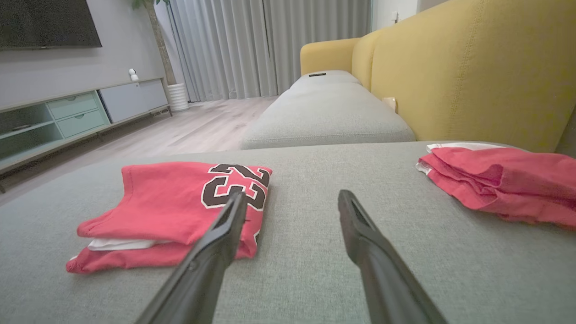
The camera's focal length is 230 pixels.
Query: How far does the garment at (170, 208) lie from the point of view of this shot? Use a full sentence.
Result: The picture puts the garment at (170, 208) at a depth of 26.0 centimeters.
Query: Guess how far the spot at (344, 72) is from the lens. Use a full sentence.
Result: The spot at (344, 72) is at a depth of 226.0 centimeters.
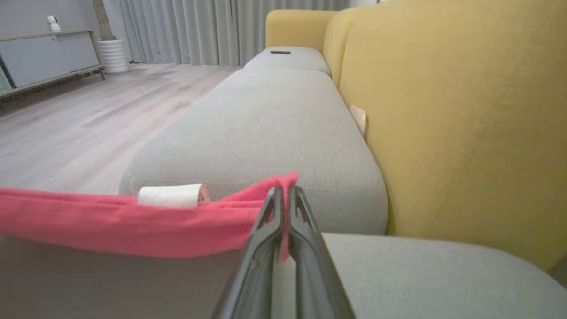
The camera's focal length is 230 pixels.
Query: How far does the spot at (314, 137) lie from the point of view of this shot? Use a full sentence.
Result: The picture puts the spot at (314, 137) at a depth of 55.0 centimeters.
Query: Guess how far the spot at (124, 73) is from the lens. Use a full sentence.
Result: The spot at (124, 73) is at a depth of 288.8 centimeters.
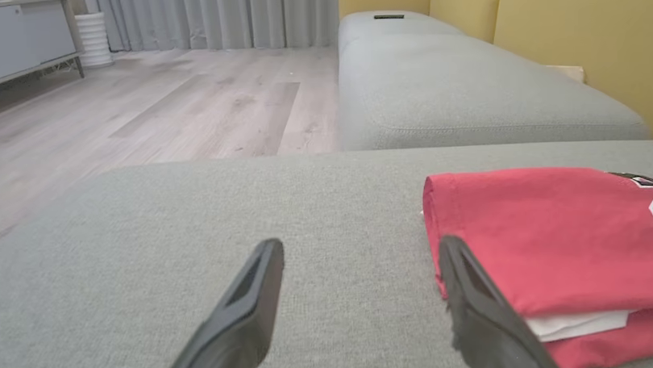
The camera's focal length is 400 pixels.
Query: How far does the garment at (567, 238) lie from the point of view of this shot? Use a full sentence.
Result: The picture puts the garment at (567, 238) at a depth of 24.4 centimeters.
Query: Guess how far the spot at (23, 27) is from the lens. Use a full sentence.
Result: The spot at (23, 27) is at a depth of 227.1 centimeters.
